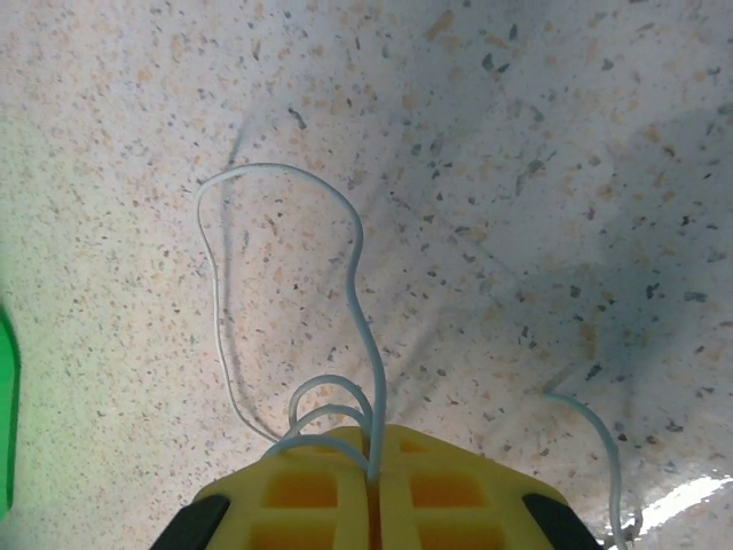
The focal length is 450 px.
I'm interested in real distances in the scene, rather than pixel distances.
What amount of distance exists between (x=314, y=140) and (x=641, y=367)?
9.6cm

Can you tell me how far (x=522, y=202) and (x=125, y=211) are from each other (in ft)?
0.506

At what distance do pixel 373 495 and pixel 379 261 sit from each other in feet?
0.212

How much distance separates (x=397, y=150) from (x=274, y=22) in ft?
0.173

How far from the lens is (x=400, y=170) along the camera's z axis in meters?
0.112

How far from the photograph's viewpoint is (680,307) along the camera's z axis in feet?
0.282

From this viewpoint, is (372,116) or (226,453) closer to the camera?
(372,116)

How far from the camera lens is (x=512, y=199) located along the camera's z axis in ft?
0.324

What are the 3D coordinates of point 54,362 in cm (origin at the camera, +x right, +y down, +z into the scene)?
(-17.1, 4.5, 24.2)

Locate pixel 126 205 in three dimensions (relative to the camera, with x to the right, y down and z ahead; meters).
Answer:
(-0.096, -0.029, 0.177)

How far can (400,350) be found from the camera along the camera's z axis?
0.122 metres

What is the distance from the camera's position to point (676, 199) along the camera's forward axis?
8.3cm

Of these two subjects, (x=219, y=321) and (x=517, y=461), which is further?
(x=219, y=321)

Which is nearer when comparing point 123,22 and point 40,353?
point 123,22

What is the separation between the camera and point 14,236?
9.35 inches

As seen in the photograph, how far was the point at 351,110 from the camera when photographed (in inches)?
4.54

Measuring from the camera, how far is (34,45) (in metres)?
0.189

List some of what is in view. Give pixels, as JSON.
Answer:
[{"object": "pale cable", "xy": [356, 259]}]
